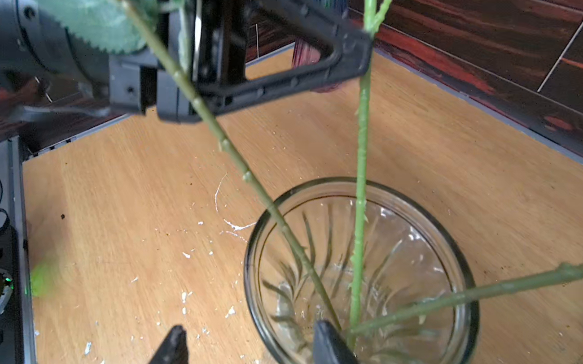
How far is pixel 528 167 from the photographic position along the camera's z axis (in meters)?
0.478

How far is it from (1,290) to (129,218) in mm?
159

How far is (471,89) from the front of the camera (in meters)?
0.588

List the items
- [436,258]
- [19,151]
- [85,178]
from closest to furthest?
[436,258], [85,178], [19,151]

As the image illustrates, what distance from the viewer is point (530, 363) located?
328 millimetres

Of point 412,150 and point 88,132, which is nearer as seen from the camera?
point 412,150

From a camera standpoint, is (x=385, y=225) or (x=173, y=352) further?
(x=385, y=225)

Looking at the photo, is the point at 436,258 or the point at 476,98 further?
the point at 476,98

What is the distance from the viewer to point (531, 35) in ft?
1.595

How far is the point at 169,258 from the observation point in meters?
0.370

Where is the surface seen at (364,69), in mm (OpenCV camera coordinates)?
(30, -45, 133)

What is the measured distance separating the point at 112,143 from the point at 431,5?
2.018 feet

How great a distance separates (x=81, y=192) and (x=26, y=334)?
19.3 centimetres

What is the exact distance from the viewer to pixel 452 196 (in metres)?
0.443

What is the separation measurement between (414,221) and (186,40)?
0.135 m

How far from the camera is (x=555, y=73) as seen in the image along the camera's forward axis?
0.487 metres

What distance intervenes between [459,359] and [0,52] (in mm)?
230

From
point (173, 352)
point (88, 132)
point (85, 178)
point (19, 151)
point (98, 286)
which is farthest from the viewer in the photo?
point (88, 132)

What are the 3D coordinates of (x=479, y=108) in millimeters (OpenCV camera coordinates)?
(307, -117, 558)

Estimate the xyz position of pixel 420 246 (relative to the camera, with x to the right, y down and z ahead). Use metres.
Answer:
(0.062, 0.029, 0.164)

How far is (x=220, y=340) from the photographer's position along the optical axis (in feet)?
1.043

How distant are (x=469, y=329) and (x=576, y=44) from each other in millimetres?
495

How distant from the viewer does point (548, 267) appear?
1.271 feet
